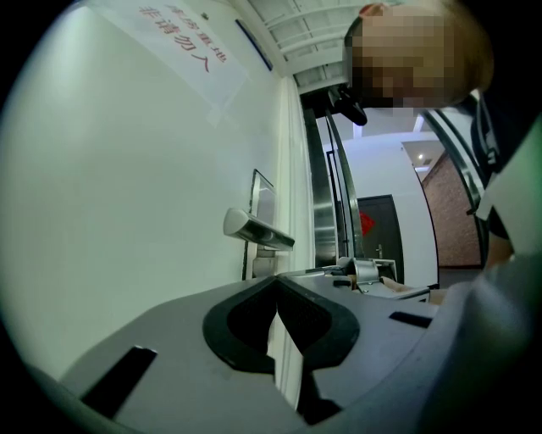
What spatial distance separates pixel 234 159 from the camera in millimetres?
180

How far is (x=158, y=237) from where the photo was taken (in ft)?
0.287

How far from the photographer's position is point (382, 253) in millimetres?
2061

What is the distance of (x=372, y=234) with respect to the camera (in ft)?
7.233

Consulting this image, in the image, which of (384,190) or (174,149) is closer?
(174,149)

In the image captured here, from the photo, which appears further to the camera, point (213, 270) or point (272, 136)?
point (272, 136)

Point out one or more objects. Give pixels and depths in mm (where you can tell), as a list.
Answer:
- dark door (373, 233): 2204 mm
- brick wall (456, 212)

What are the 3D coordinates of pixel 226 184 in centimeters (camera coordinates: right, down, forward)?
(-6.2, -4.4, 16.4)

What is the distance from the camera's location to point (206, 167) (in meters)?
0.136

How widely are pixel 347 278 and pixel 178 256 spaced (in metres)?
0.197

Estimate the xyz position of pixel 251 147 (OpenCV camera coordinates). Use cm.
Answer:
(-3.9, -13.0, 22.3)

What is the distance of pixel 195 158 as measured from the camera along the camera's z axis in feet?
0.403

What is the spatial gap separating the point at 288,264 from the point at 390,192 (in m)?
3.348

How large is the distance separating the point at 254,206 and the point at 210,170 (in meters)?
0.090

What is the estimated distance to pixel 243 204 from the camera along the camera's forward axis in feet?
0.628

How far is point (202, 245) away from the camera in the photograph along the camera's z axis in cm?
12.7

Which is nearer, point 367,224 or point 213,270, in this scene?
point 213,270

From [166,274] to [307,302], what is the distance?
0.384 feet
